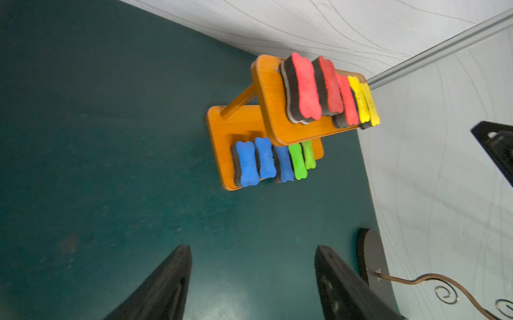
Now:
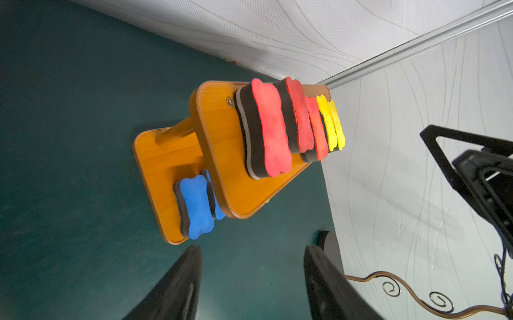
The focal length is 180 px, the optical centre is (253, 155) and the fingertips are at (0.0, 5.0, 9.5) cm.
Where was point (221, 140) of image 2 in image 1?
[271, 91]
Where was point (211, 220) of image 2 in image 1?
[256, 176]
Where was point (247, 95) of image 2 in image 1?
[289, 63]
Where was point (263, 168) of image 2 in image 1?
[298, 110]
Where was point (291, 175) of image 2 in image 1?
[324, 132]
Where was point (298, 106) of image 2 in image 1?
[328, 77]
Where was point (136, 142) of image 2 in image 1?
[209, 112]
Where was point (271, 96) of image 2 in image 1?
[306, 65]
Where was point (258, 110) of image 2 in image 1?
[295, 72]
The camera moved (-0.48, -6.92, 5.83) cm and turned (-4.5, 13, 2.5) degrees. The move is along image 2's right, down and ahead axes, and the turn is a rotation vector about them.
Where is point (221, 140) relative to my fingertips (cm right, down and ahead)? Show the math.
Match in image 1: (271, 91)
Lens distortion: small, but non-square pixels can throw off triangulation
Depth ≈ 12.4 cm
Right of the camera = (x − centre x) × depth ÷ focal length = (221 − 253) × 12.4 ÷ 180 = -2.2 cm
Down from the camera = (y − centre y) × depth ÷ focal length = (140 − 155) × 12.4 ÷ 180 = -1.0 cm
From the fingertips = (right, down, depth) − fingertips = (-2.2, -1.0, 12.4) − (0.0, 5.0, 9.5) = (-2.2, -6.0, 2.9) cm
Between the fingers? no
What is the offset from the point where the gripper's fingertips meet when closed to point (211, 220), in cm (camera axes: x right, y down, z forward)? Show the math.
Match in image 1: (256, 176)
Lens distortion: small
Without the rotation = (256, 176) rotated by (4.5, -13, -2.5) degrees = (215, 163)
Disparity in y = 163 − 220 = -57 px
Pixels from centre = 163 − 155 = 8 px
Depth = (focal length × move down − pixels from centre × move ahead) ÷ disparity = (180 × (-6.92) − 8 × 5.83) ÷ (-57) = (-1245.6 − 46.64) ÷ (-57) = -1292.24 ÷ (-57) = 22.7 cm
Right of the camera ≈ -5.4 cm
Down from the camera ≈ 7.8 cm
From the fingertips = (right, down, depth) − fingertips = (-5.4, 7.8, 22.7) − (0.0, 5.0, 9.5) = (-5.4, 2.8, 13.2) cm
Between the fingers? no
